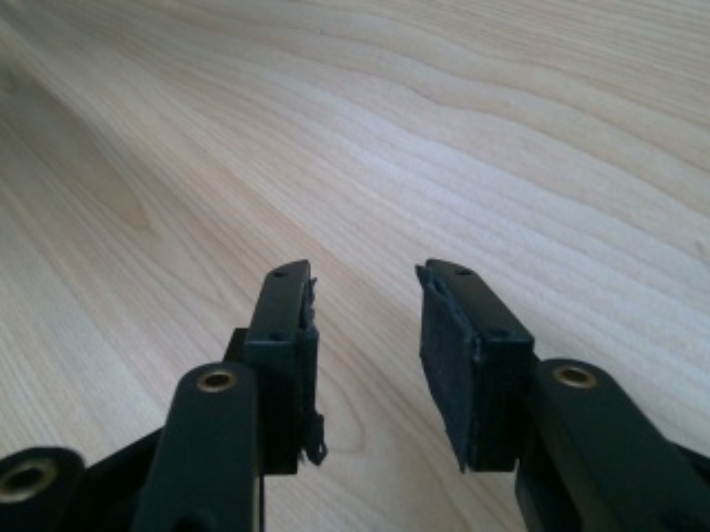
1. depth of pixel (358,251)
6.4in
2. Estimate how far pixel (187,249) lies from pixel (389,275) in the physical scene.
3.0in
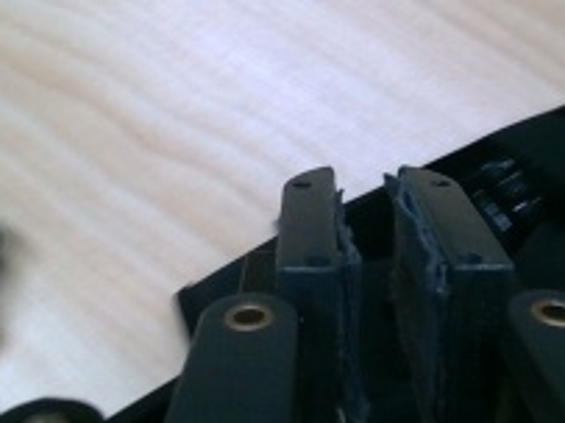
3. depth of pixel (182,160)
8.2in
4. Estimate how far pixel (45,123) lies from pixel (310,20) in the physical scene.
4.0in
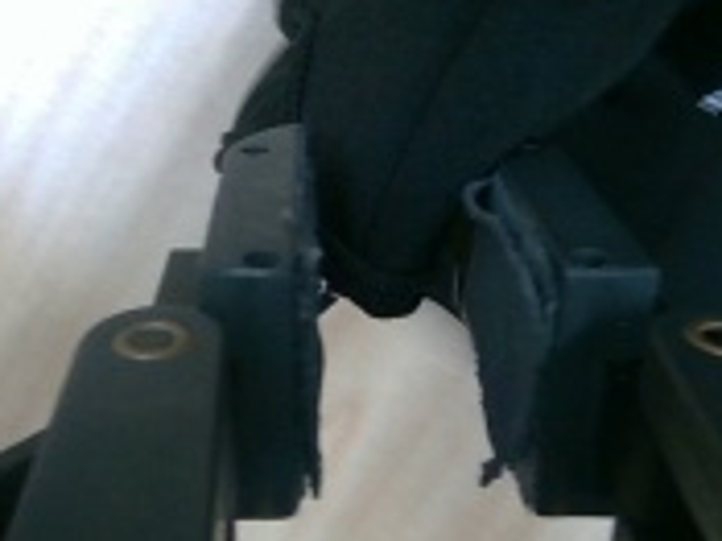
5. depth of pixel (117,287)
6.8in
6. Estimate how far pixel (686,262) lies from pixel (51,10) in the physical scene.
4.9in
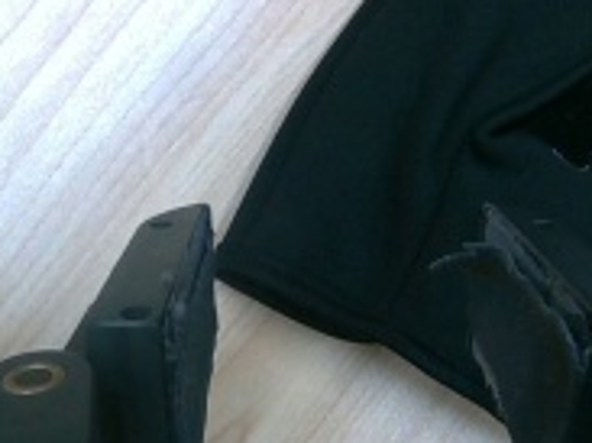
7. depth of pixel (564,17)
6.6in
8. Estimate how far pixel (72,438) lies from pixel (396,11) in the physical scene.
5.3in
